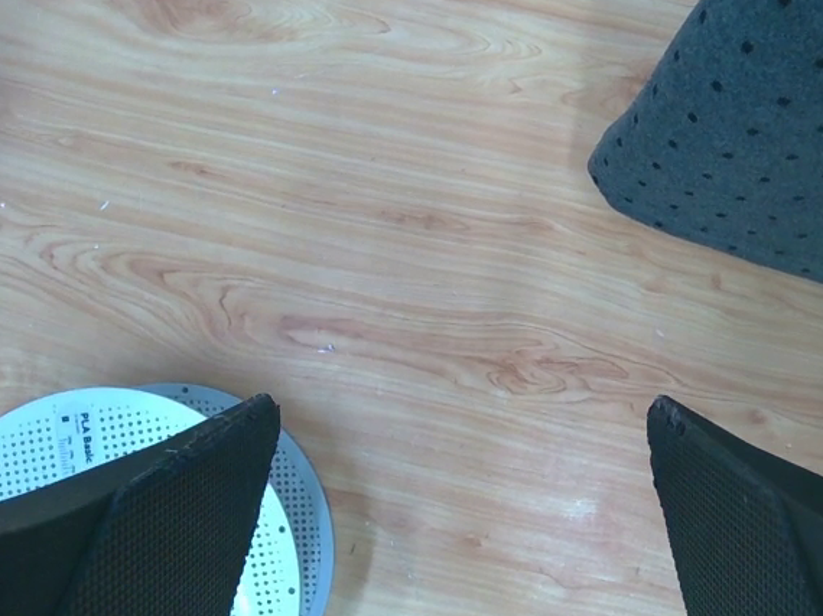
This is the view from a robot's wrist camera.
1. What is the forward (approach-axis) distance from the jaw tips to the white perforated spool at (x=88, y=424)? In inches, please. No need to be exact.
3
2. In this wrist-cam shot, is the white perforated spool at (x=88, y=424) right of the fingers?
No
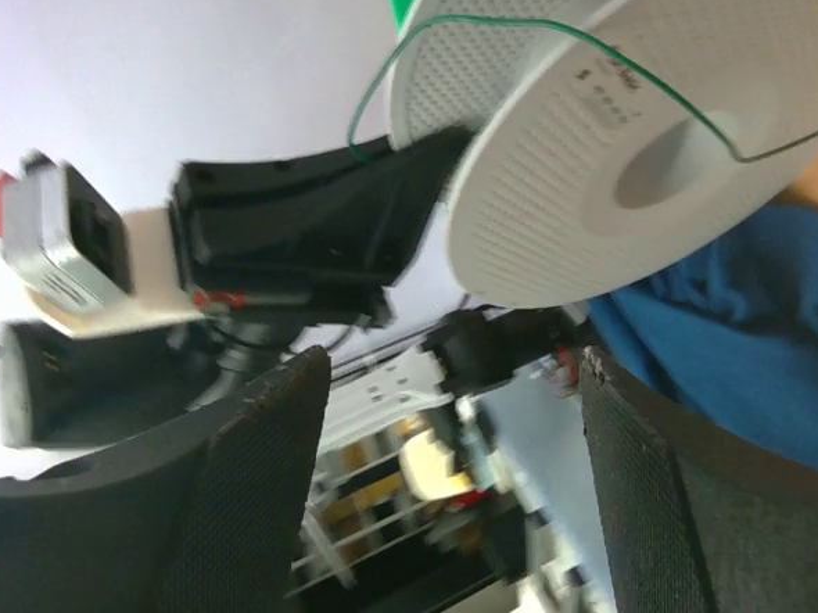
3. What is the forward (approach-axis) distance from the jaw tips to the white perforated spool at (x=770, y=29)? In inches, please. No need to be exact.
4
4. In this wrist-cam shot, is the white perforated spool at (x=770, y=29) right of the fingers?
Yes
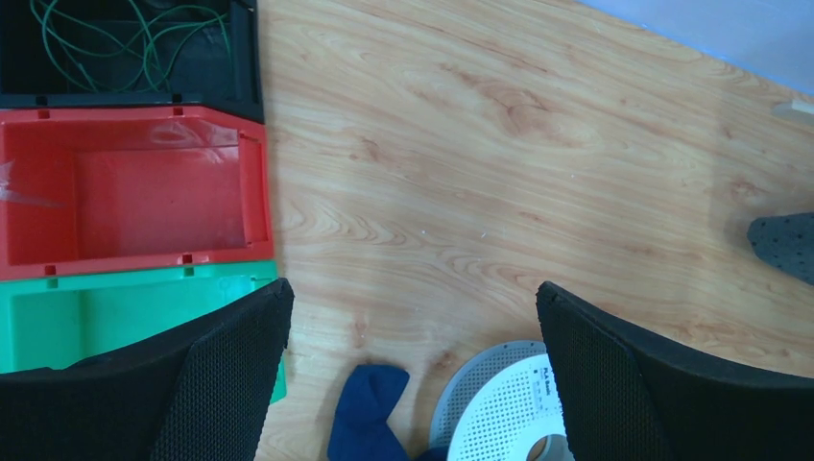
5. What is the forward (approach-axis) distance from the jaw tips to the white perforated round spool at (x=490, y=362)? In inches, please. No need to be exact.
3
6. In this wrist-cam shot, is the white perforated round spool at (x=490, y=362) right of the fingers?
Yes
